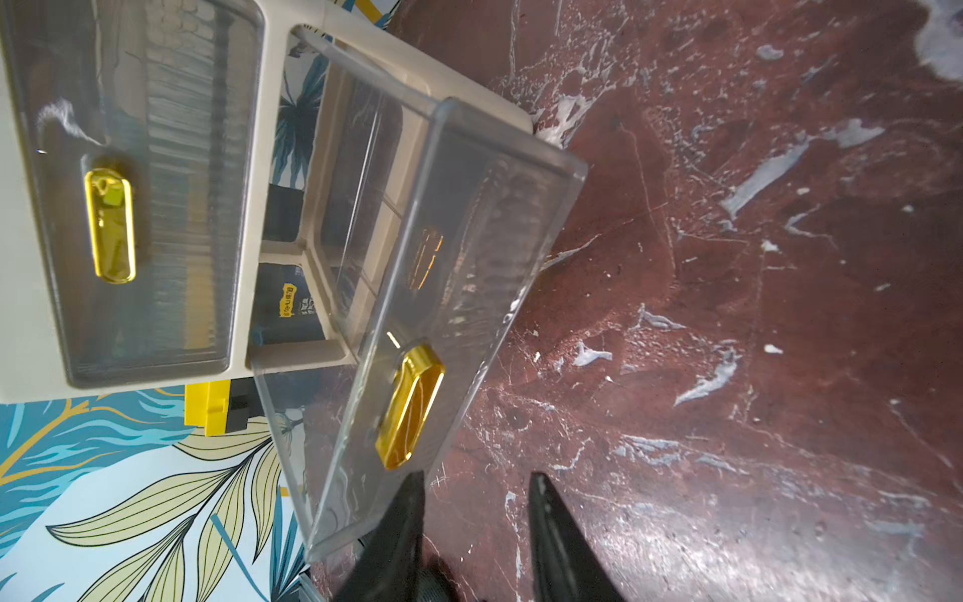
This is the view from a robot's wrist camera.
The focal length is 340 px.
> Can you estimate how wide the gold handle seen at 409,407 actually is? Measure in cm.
About 1.4 cm.
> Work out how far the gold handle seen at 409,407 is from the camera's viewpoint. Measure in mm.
Its depth is about 116 mm.
